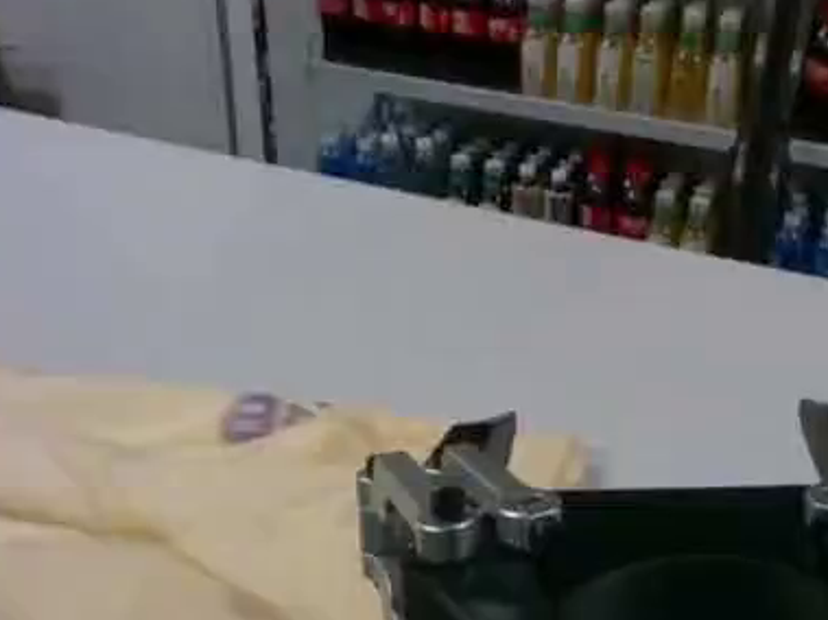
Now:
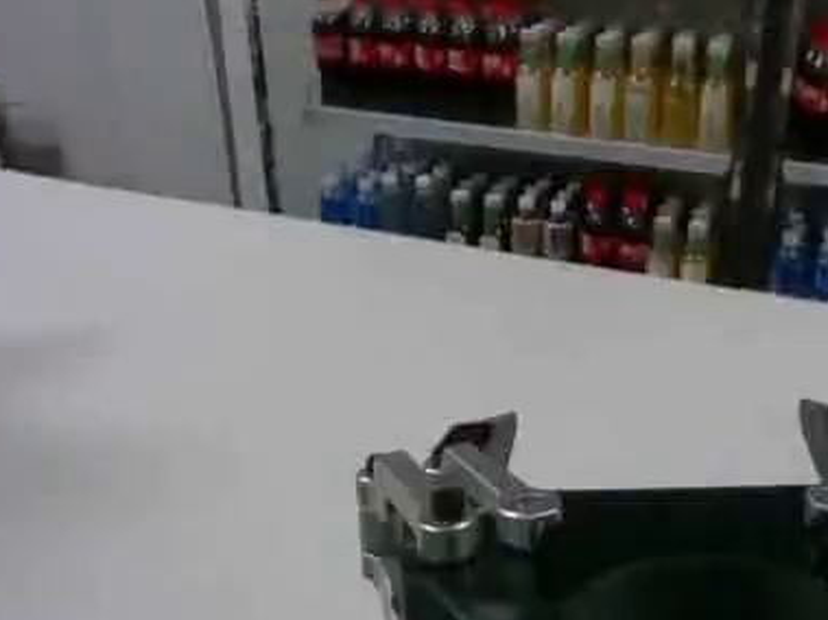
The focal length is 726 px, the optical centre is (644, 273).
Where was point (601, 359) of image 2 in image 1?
[599, 327]
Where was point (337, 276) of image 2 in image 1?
[331, 232]
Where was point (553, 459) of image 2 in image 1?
[546, 426]
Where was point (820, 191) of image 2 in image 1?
[824, 172]
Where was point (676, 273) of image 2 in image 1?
[676, 247]
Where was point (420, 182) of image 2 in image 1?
[421, 144]
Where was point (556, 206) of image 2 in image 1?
[556, 175]
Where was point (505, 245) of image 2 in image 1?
[506, 210]
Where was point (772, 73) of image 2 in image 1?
[782, 50]
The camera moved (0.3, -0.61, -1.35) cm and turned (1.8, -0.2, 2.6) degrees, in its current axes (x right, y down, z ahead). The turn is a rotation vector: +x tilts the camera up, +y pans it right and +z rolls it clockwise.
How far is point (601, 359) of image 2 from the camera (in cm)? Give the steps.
In image 1: (599, 327)
Lens distortion: small
Corrected for the turn = (599, 327) rotated by (-1.8, 0.2, -2.6) degrees = (604, 352)
Disparity in y = 352 - 359 = -7 px, too small to triangulate
Estimated depth: about 53.3 cm
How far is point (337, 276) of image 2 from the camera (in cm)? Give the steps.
In image 1: (331, 232)
Lens distortion: small
Corrected for the turn = (331, 232) rotated by (-1.8, 0.2, -2.6) degrees = (333, 269)
Disparity in y = 269 - 276 = -7 px, too small to triangulate
Estimated depth: about 62.5 cm
